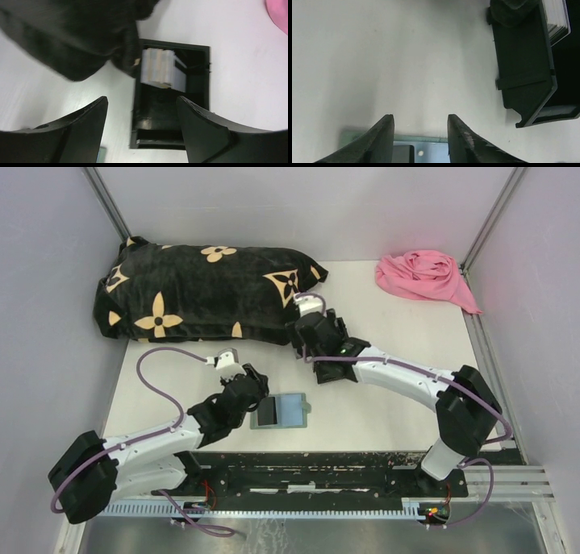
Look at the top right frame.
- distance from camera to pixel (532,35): 264 millimetres
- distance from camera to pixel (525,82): 269 millimetres
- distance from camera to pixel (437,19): 279 millimetres
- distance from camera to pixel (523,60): 275 millimetres
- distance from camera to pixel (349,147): 88 millimetres
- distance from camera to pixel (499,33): 312 millimetres
